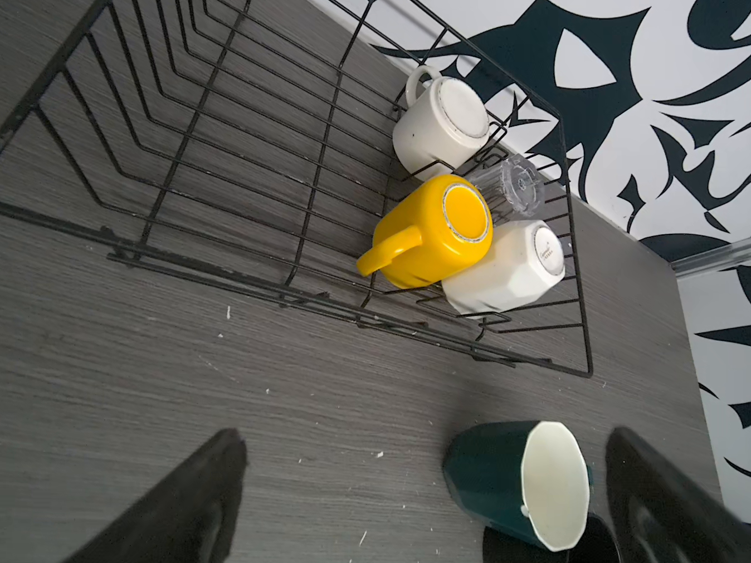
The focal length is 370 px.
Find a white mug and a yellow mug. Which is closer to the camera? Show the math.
White mug: pixel (442, 126), depth ≈ 37.0 cm
Yellow mug: pixel (434, 233), depth ≈ 29.4 cm
Comparison: 29.4 < 37.0
Closer: yellow mug
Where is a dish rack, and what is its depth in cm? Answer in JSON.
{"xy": [201, 133], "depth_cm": 32.8}
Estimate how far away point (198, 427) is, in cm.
26.0
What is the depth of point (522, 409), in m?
0.46
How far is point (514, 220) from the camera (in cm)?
39.3
